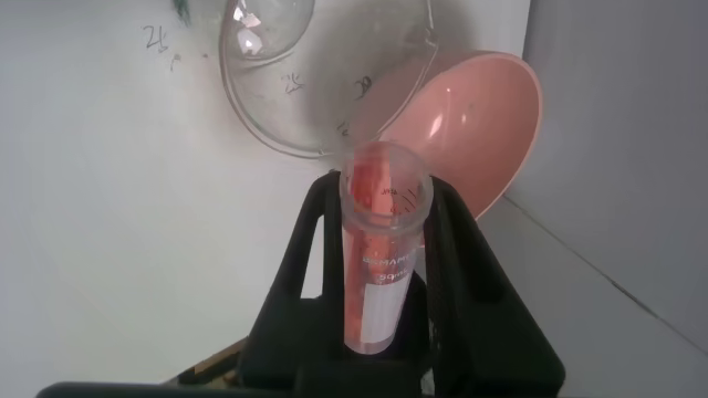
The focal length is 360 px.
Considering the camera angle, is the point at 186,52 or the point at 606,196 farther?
the point at 606,196

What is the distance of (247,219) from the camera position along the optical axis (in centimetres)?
28.1

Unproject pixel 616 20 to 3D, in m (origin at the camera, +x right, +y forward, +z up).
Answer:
(0.177, 0.237, 0.122)

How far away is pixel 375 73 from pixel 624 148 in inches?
7.92

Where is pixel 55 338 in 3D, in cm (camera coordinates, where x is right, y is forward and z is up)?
(-21.9, 26.3, -10.1)

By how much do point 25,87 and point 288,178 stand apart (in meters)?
0.155

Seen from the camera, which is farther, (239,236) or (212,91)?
(239,236)

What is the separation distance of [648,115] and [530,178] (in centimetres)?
14.9

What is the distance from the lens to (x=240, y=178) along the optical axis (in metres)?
0.255

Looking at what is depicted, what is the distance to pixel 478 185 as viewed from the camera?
301 mm

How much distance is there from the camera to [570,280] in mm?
399

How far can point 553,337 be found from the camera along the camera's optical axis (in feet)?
1.478

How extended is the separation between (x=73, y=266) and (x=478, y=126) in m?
0.307

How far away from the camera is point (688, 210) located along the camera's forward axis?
0.829ft

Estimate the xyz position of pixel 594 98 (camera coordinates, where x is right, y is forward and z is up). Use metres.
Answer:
(0.189, 0.277, 0.081)

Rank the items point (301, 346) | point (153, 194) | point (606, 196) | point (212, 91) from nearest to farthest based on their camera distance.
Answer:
point (301, 346)
point (212, 91)
point (153, 194)
point (606, 196)

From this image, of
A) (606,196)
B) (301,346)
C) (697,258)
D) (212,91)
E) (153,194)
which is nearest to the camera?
(301,346)

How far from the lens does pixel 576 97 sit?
0.952 ft

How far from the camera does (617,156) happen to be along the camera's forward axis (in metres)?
0.283

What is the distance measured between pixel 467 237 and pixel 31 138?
0.217 metres

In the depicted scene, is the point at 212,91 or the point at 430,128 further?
the point at 430,128

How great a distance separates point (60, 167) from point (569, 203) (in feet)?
1.347

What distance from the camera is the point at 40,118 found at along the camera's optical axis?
0.586 feet
